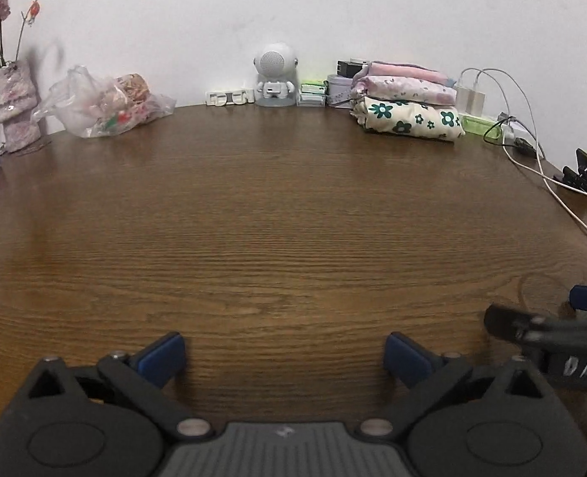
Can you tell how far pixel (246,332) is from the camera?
Around 16.0 centimetres.

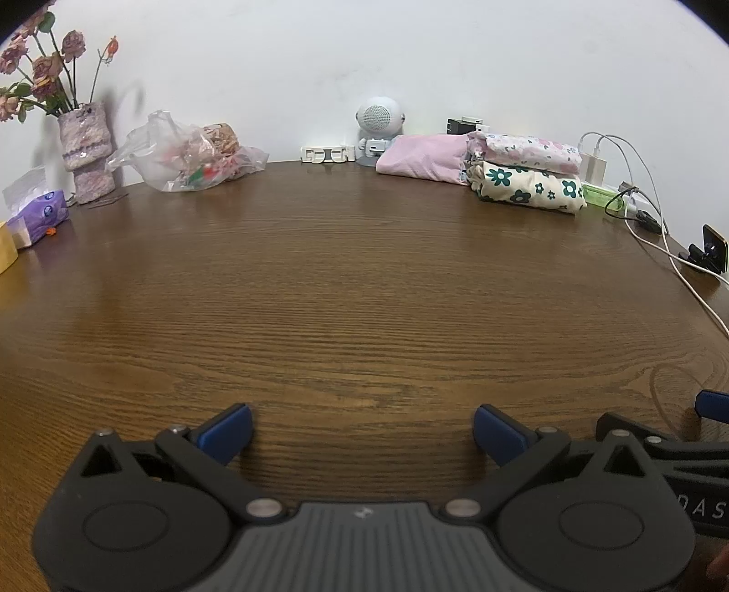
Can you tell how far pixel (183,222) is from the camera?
Around 36.7 centimetres.

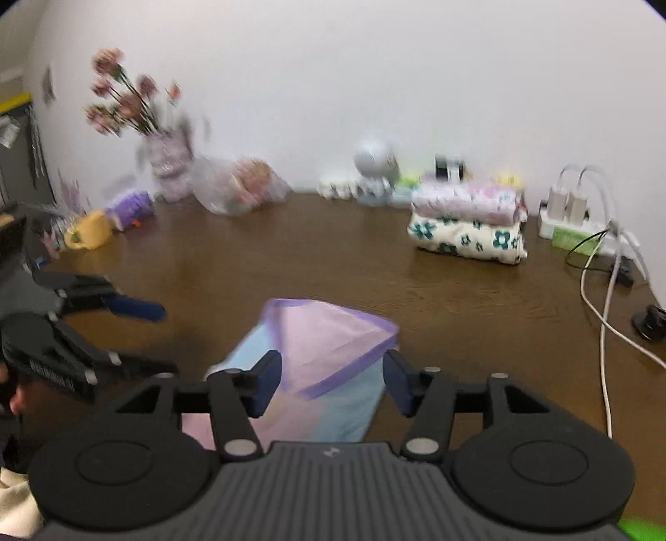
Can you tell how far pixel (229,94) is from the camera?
Around 72.0 centimetres.

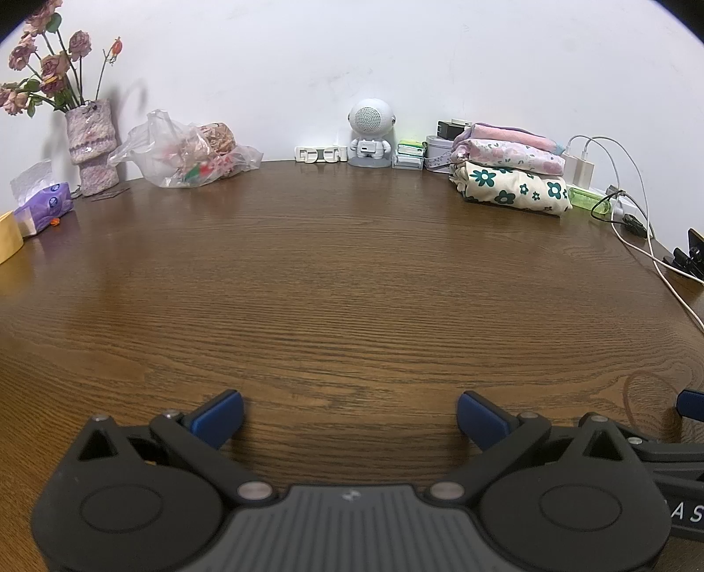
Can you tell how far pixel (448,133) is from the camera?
Around 50.8 centimetres.

